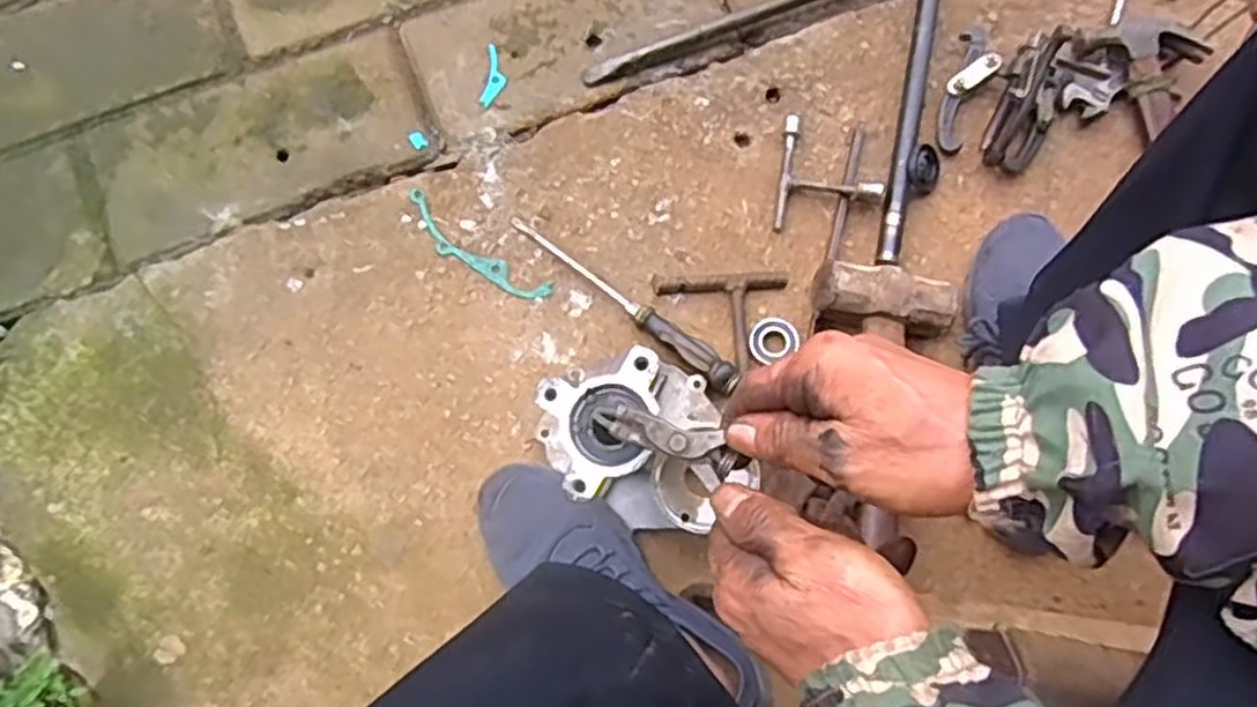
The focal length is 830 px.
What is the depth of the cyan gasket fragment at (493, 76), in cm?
74.4
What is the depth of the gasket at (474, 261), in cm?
70.3
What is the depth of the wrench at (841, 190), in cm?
71.8
